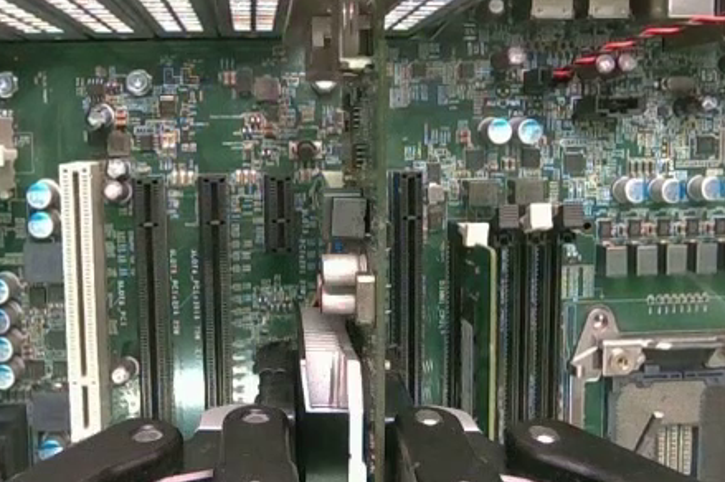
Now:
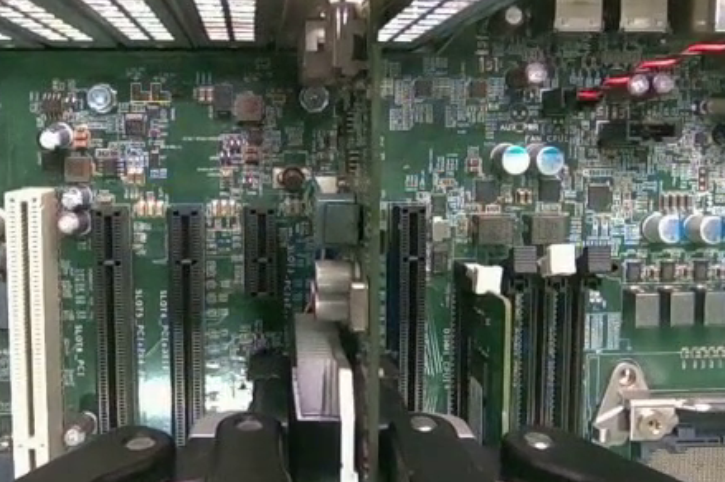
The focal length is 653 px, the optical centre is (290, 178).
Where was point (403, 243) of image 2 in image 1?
[403, 204]
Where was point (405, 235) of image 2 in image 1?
[404, 197]
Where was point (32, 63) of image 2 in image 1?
[77, 53]
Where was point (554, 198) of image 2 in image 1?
[534, 165]
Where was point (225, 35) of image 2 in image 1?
[248, 26]
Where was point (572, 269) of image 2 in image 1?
[549, 225]
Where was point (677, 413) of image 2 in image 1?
[644, 352]
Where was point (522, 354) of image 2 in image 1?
[508, 302]
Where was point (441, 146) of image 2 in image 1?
[435, 120]
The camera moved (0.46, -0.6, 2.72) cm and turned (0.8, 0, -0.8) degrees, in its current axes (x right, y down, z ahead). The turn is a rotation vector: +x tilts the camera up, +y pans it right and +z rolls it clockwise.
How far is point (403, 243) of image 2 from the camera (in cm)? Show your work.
Match in image 1: (403, 204)
Lens distortion: small
With the camera's turn undone = (403, 204) rotated by (-0.8, 0, 0.8) degrees = (403, 215)
Disparity in y = 215 - 243 = -28 px
Pixels from centre = 215 - 178 = 37 px
Depth = (focal length × move down - pixels from centre × move ahead) / disparity = (653 × (-0.6) - 37 × 2.72) / (-28) = (-391.8 - 100.64) / (-28) = -492.44 / (-28) = 17.6 cm
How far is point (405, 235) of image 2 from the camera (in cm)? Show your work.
Match in image 1: (404, 197)
Lens distortion: small
With the camera's turn undone = (404, 197) rotated by (-0.8, 0, 0.8) degrees = (404, 208)
Disparity in y = 208 - 235 = -27 px
Pixels from centre = 208 - 178 = 30 px
Depth = (focal length × move down - pixels from centre × move ahead) / disparity = (653 × (-0.6) - 30 × 2.72) / (-27) = (-391.8 - 81.6) / (-27) = -473.4 / (-27) = 17.5 cm
